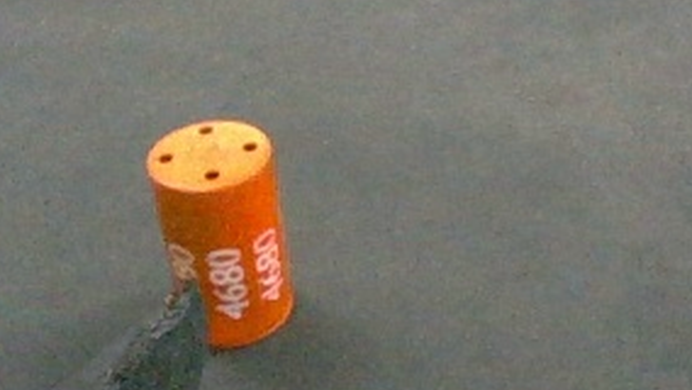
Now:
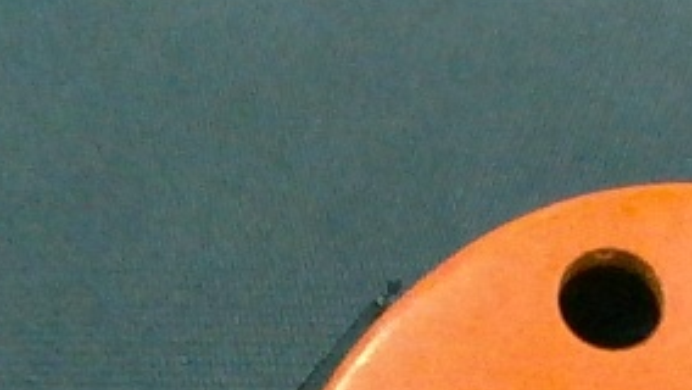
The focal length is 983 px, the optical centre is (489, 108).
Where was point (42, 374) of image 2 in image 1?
[54, 236]
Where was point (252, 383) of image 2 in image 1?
[154, 243]
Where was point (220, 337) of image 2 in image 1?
[142, 227]
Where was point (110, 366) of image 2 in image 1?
[87, 235]
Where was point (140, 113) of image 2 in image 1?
[116, 143]
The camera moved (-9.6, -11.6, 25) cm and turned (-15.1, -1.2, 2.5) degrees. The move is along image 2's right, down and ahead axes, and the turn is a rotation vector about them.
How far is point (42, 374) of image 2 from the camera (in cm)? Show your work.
Match in image 1: (54, 236)
Lens distortion: small
Without the rotation = (54, 236) rotated by (15.1, 1.2, -2.5) degrees = (80, -6)
Disparity in y = -6 - 374 = -380 px
Pixels from centre = -6 - 108 = -114 px
Depth = (focal length * move down - pixels from centre * move ahead) / disparity = (983 * (-11.6) - (-114) * 25) / (-380) = (-11402.8 - (-2850)) / (-380) = -8552.8 / (-380) = 22.5 cm
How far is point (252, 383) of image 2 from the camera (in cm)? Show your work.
Match in image 1: (154, 243)
Lens distortion: small
Without the rotation = (154, 243) rotated by (15.1, 1.2, -2.5) degrees = (178, -4)
Disparity in y = -4 - 383 = -387 px
Pixels from centre = -4 - 108 = -112 px
Depth = (focal length * move down - pixels from centre * move ahead) / disparity = (983 * (-11.6) - (-112) * 25) / (-387) = (-11402.8 - (-2800)) / (-387) = -8602.8 / (-387) = 22.2 cm
